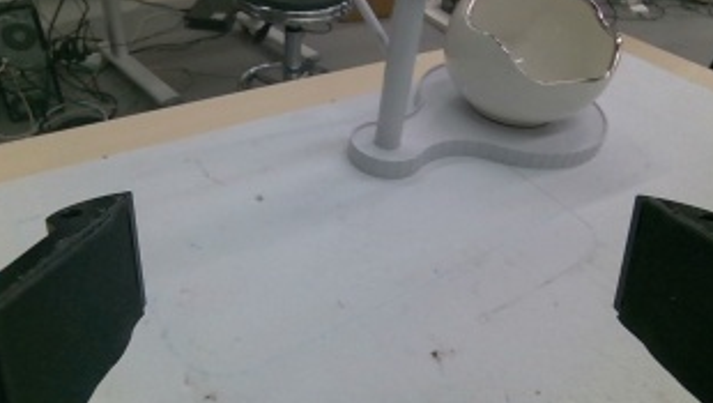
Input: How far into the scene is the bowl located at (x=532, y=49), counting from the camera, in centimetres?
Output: 45.3 cm
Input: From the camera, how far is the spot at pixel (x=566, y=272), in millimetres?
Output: 322 mm
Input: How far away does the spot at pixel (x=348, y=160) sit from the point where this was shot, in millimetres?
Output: 388 mm
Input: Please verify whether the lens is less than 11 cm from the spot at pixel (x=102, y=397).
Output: Nope
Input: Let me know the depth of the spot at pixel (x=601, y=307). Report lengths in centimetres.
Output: 30.3 cm
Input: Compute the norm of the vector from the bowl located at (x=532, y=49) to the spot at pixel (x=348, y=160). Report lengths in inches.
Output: 8.1 in
